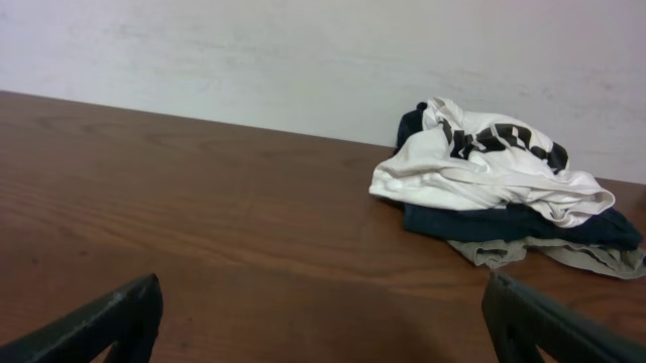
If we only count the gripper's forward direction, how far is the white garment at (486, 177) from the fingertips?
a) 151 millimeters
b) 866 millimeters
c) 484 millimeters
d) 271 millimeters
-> d
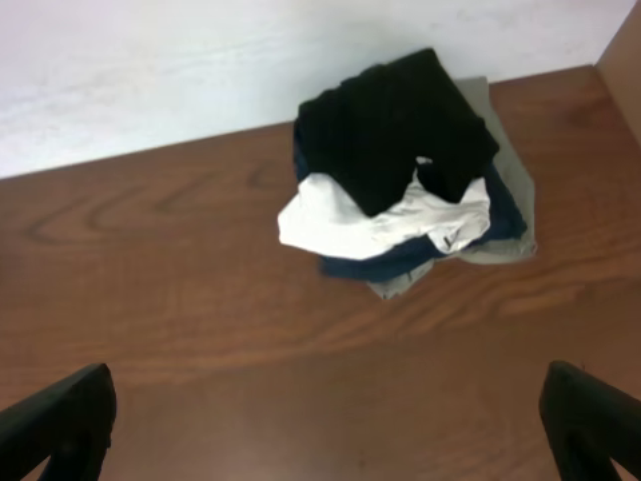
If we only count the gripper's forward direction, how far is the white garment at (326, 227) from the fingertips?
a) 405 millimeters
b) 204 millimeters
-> a
